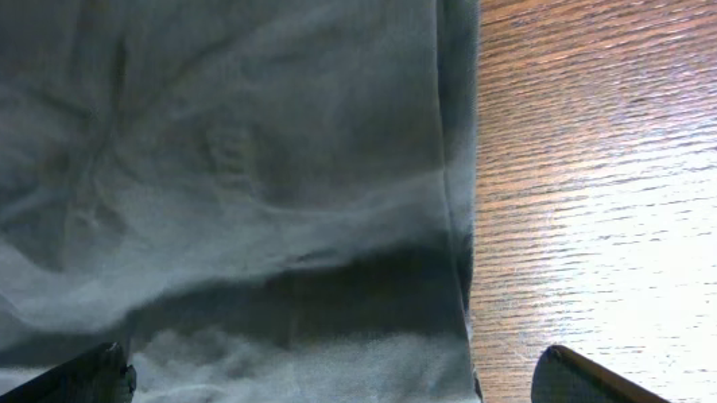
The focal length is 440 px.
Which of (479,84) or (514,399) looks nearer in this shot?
(479,84)

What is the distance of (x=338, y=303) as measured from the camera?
138mm

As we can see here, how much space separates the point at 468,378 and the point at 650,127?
0.09 meters

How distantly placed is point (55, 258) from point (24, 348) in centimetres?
4.9

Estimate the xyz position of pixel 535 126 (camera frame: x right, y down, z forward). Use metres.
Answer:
(0.044, -0.019, 0.111)

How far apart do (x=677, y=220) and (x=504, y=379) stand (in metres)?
0.07

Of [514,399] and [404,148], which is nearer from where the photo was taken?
[404,148]

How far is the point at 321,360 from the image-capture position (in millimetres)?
140

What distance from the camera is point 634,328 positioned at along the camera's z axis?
0.13 m

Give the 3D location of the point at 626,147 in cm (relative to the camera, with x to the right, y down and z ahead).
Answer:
(6.5, -1.3, 11.0)

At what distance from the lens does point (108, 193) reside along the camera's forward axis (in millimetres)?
134

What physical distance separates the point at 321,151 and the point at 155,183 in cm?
5.4

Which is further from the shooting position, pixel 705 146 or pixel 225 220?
pixel 225 220

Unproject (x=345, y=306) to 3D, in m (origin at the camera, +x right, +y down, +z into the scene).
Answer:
(-0.004, 0.033, 0.137)

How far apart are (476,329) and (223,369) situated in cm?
8.5

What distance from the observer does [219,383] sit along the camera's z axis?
14.9 cm

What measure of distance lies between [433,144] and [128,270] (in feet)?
0.36

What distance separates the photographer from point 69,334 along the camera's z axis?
158 millimetres

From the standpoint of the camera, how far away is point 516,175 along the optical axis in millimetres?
116

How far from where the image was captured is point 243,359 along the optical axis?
0.14m

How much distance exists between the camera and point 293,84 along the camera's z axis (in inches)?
4.63
